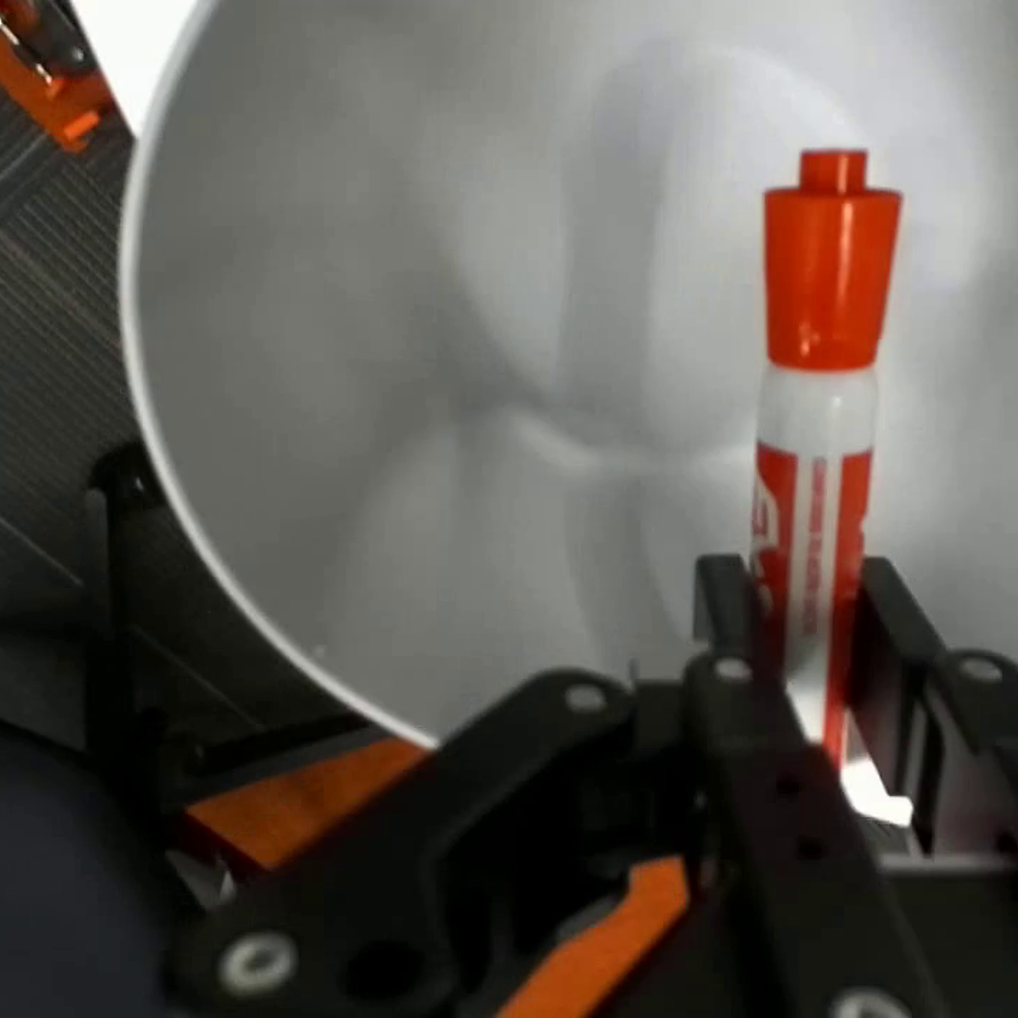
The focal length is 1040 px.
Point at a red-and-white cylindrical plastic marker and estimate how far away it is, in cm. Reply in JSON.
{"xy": [830, 221], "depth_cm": 12.8}
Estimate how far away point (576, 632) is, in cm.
21.1
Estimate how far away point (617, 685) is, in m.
0.123
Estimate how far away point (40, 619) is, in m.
1.155
